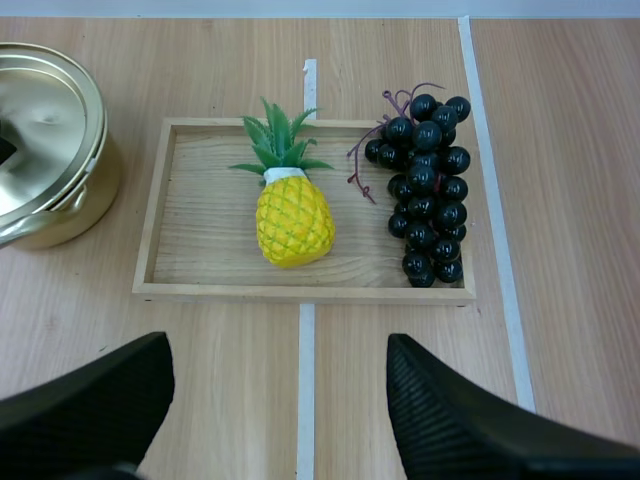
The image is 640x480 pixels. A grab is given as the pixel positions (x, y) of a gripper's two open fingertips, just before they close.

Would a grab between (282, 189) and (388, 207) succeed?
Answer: No

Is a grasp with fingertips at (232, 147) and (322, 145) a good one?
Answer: Yes

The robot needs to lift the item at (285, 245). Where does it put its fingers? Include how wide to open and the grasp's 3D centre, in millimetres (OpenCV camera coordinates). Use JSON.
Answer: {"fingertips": [[217, 181], [330, 177]], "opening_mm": 88, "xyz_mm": [-37, -50, 300]}

